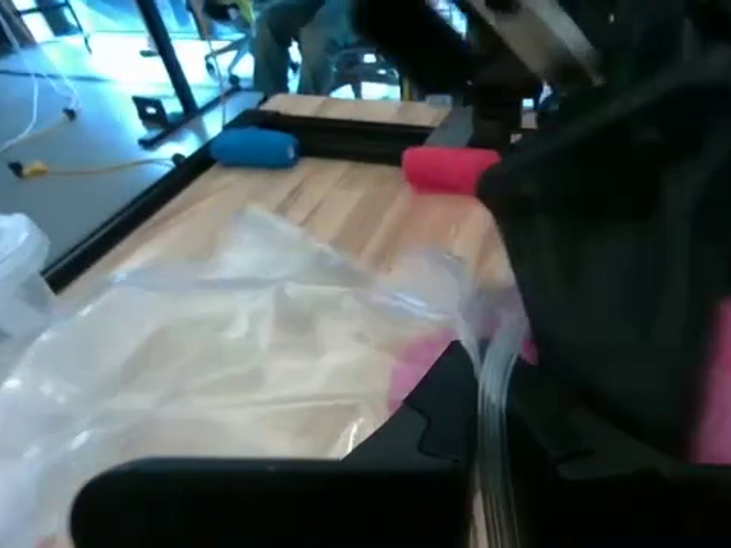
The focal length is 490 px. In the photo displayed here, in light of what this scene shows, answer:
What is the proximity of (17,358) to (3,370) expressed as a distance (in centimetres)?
1.1

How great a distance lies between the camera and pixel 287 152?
649 mm

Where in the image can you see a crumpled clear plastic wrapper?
[247, 326]

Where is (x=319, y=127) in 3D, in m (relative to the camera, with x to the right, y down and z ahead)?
(-0.064, -0.209, 0.712)

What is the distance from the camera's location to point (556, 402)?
0.069 metres

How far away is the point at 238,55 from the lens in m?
3.459

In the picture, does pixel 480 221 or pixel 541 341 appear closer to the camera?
pixel 541 341

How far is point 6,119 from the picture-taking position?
12.005 feet

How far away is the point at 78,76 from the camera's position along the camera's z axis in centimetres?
405.1

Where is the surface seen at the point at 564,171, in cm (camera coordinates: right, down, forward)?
(3.7, -1.9, 8.9)

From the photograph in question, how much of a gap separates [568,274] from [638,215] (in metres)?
0.018

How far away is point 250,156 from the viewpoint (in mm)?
666

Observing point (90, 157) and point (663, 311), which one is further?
point (90, 157)

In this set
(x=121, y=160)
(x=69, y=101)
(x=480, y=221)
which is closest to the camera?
(x=480, y=221)

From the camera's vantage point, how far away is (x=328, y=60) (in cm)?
244.1

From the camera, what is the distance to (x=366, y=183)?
609mm

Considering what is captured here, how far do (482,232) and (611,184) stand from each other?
1.395 feet

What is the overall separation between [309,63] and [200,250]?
6.909 ft
